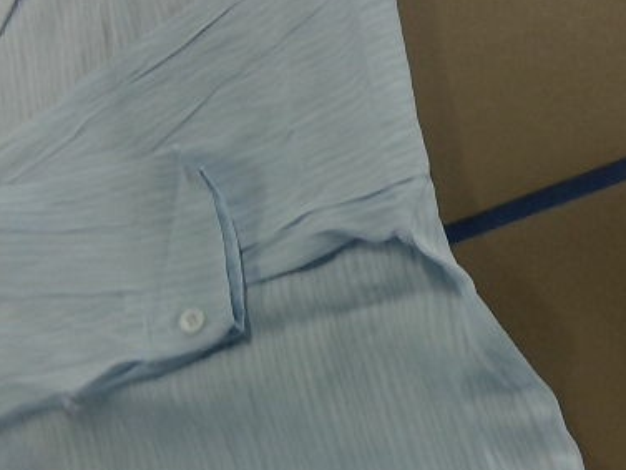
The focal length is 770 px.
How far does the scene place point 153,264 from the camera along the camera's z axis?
0.408m

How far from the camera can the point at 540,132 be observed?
1.153 ft

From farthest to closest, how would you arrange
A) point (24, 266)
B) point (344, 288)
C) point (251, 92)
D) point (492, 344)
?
point (24, 266), point (251, 92), point (344, 288), point (492, 344)

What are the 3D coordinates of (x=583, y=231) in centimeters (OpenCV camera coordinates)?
(12.2, -0.1, 34.0)

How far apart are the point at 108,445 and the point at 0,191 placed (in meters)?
0.156

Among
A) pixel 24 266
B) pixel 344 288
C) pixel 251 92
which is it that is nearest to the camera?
pixel 344 288

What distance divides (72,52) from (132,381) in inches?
7.45

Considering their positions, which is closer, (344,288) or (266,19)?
(344,288)

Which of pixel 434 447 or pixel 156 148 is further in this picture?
pixel 156 148

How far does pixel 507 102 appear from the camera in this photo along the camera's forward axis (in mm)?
358

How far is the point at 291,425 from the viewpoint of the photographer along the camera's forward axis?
14.76 inches

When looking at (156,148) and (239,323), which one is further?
(156,148)

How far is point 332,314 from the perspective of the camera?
1.226 feet

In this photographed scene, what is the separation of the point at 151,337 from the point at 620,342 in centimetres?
22.6

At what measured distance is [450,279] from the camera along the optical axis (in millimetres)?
354

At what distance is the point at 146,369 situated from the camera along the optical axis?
15.74 inches

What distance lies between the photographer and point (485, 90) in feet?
1.189

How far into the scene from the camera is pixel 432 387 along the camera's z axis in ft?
1.162

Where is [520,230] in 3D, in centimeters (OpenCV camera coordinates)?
(9.6, -0.2, 35.0)

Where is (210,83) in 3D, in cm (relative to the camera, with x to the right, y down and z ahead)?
(-5.5, -8.1, 41.3)

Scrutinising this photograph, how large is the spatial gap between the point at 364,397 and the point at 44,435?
0.576 ft

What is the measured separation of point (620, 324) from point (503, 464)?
0.081m

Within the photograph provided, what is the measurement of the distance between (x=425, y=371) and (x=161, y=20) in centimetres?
23.8
